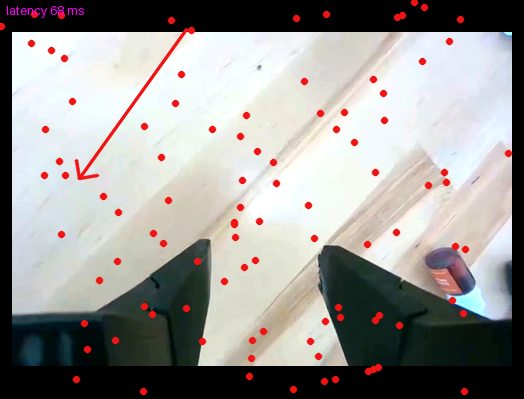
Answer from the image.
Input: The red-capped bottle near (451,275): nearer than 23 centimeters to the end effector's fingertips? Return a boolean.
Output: True
